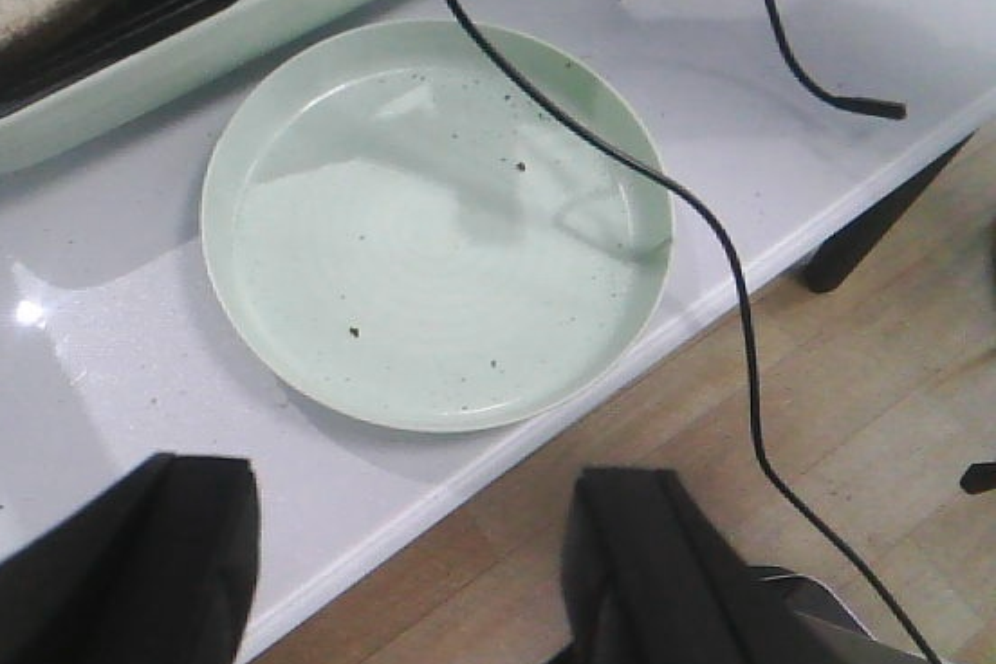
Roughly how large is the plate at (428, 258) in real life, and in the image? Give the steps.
True size ≈ 18.0 cm
Opposite edges: (245, 103), (593, 382)
Size in pixels = √((593 − 245)² + (382 − 103)²) = 446 px
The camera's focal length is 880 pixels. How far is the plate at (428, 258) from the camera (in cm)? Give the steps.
Depth = focal length × true size / size in pixels = 880 × 18.0 / 446 = 35.5 cm
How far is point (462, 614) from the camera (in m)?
1.02
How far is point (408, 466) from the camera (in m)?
0.33
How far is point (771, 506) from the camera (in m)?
1.07
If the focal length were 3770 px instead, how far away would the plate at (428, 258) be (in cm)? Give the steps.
Depth = focal length × true size / size in pixels = 3770 × 18.0 / 446 = 152.2 cm
